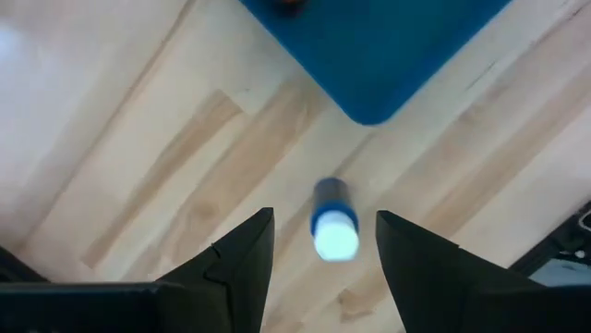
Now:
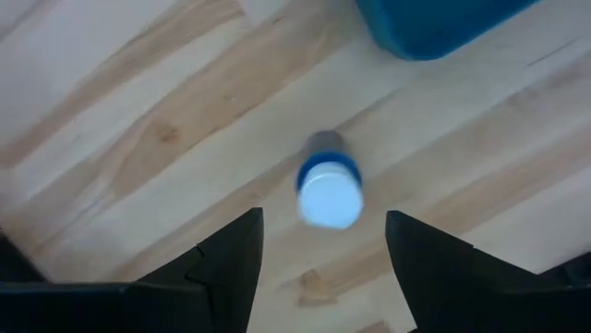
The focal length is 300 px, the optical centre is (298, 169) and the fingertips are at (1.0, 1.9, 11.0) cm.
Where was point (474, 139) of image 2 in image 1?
[444, 152]
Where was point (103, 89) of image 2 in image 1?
[152, 191]
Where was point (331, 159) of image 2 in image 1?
[330, 208]
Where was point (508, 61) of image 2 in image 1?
[449, 90]
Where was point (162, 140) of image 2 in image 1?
[202, 218]
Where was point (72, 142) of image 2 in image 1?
[136, 237]
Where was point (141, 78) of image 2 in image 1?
[178, 174]
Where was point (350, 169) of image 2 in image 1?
[347, 214]
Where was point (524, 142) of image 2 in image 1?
[485, 145]
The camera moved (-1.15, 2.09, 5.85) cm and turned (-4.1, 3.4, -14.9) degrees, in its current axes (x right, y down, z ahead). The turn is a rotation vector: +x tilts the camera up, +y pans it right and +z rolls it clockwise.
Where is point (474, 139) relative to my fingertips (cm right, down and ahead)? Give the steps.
In image 1: (444, 152)
Lens distortion: small
Corrected for the turn = (444, 152) rotated by (4.1, -3.4, 14.9) degrees = (425, 166)
Parallax in x = 425 - 474 = -49 px
Pixels from centre = 425 - 298 = 127 px
Depth = (focal length · move right - pixels from centre · move ahead) / parallax = (300 · (-1.15) - 127 · 5.85) / (-49) = (-345 - 742.95) / (-49) = -1087.95 / (-49) = 22.2 cm
Right of the camera ≈ 13.2 cm
Down from the camera ≈ -2.3 cm
Offset = (right, down, depth) - fingertips = (13.2, -2.3, 22.2) - (1.0, 1.9, 11.0) = (12.2, -4.2, 11.2) cm
Would closing now pinch that exact spot? no
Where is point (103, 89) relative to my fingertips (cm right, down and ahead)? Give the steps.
In image 1: (152, 191)
Lens distortion: small
Corrected for the turn = (152, 191) rotated by (4.1, -3.4, 14.9) degrees = (131, 128)
Parallax in y = 128 - 89 = 39 px
Pixels from centre = 128 - 169 = -41 px
Depth = (focal length · move down - pixels from centre · move ahead) / parallax = (300 · 2.09 - (-41) · 5.85) / 39 = (627 - (-239.85)) / 39 = 866.85 / 39 = 22.2 cm
Right of the camera = (x - centre x) · depth / focal length = (103 - 298) · 22.2 / 300 = -14.4 cm
Down from the camera = (y - centre y) · depth / focal length = (89 - 169) · 22.2 / 300 = -5.9 cm
Offset = (right, down, depth) - fingertips = (-14.4, -5.9, 22.2) - (1.0, 1.9, 11.0) = (-15.4, -7.8, 11.2) cm
Would closing now pinch that exact spot? no
